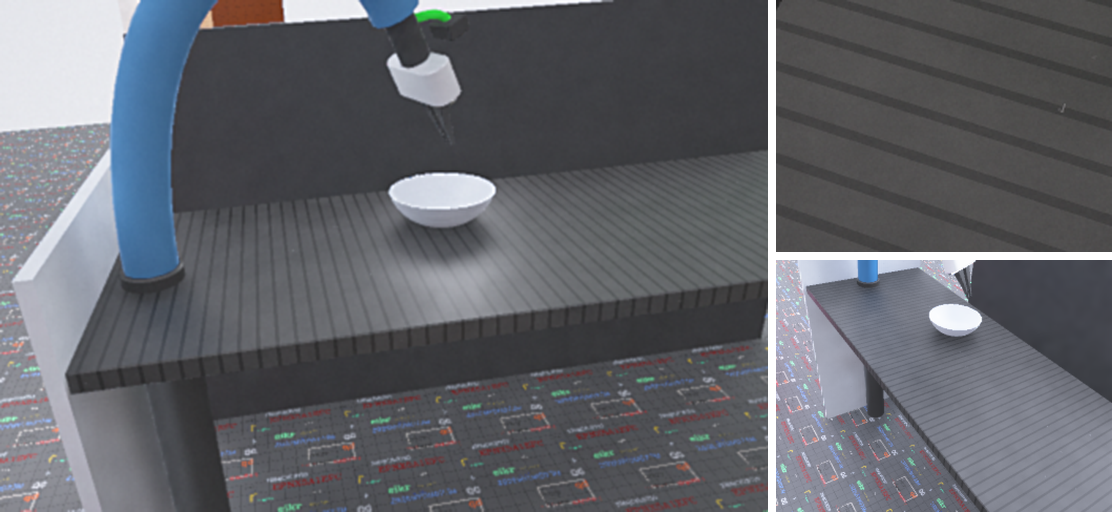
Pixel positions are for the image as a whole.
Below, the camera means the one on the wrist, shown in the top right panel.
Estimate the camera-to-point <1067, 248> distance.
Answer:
About 0.304 metres.
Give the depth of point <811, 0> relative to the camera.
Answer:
About 0.371 metres.
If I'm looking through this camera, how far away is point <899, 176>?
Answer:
About 0.323 metres.
